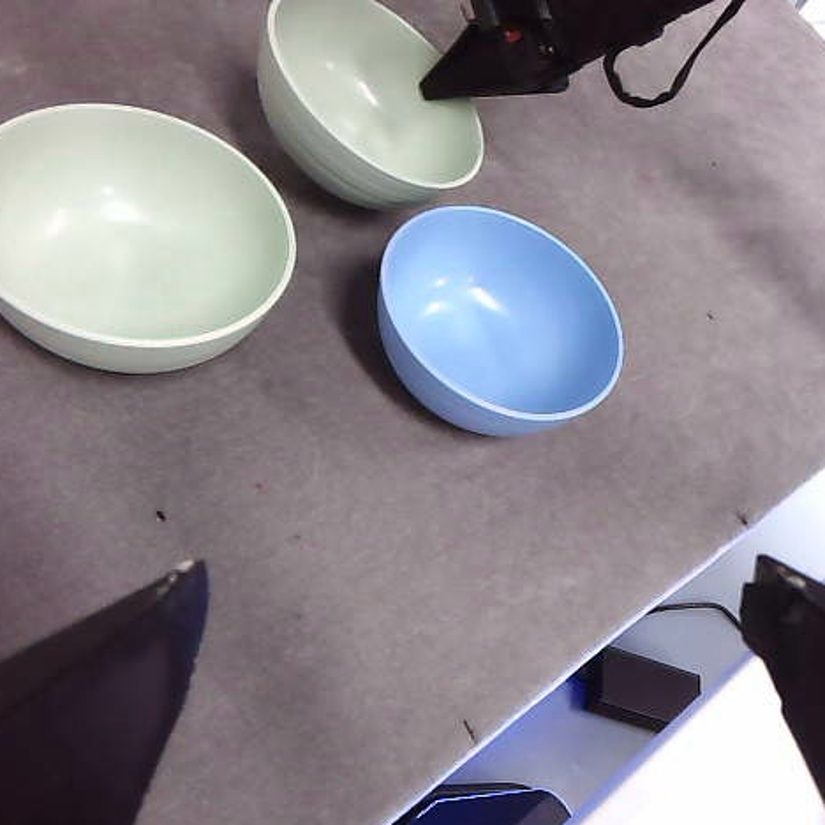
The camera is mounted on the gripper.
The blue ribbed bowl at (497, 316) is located 35.6 cm from the end effector's fingertips.
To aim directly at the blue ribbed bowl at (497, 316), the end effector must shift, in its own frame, down.
